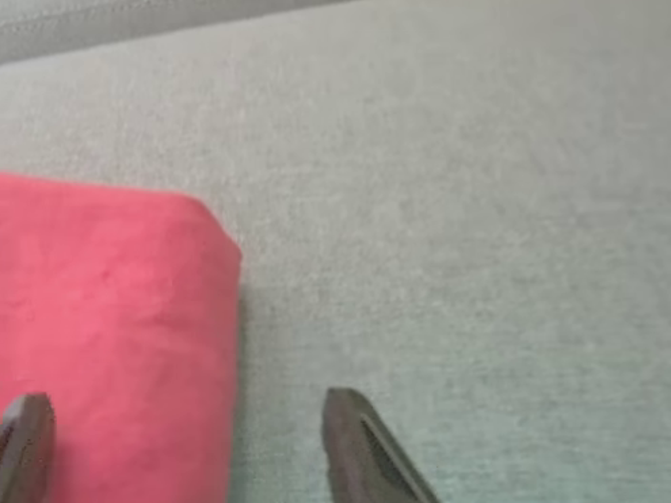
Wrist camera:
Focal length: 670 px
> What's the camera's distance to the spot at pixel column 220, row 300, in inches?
5.4
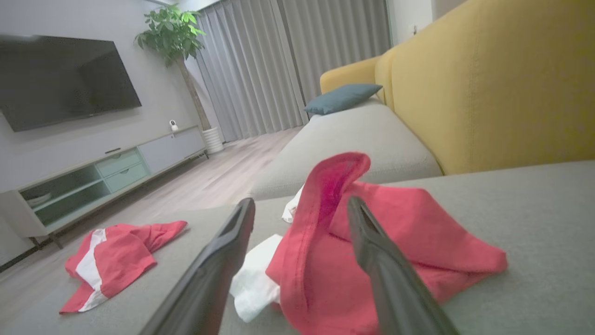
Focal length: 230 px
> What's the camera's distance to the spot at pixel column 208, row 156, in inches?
135.3
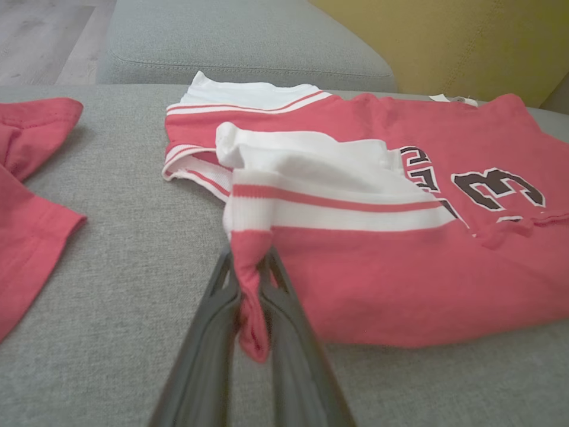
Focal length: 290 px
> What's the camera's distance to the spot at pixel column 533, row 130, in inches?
13.6
